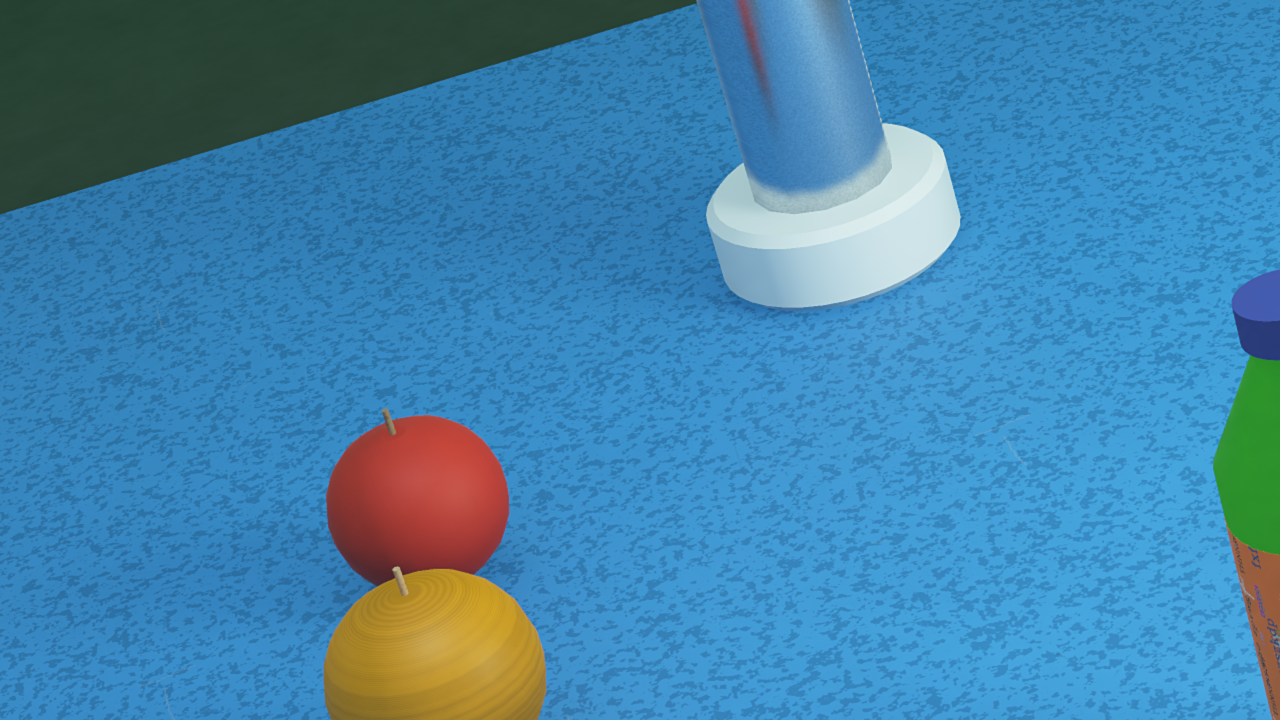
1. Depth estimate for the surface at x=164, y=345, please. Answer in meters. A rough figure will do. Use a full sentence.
From where the picture was taken, the surface at x=164, y=345 is about 1.7m away.
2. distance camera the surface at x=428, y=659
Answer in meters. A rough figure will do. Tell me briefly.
The surface at x=428, y=659 sits 1.3m from the camera.
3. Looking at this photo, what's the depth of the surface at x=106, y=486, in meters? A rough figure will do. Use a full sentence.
From the look of it, the surface at x=106, y=486 is 1.6m from the camera.
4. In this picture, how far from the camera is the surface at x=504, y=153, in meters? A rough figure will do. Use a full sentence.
Along the camera's viewing axis, the surface at x=504, y=153 is 1.8m out.
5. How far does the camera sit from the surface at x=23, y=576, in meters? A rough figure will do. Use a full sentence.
Looking through the camera, the surface at x=23, y=576 is about 1.6m away.
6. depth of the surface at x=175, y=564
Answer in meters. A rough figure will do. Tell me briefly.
The camera is separated from the surface at x=175, y=564 by 1.5m.
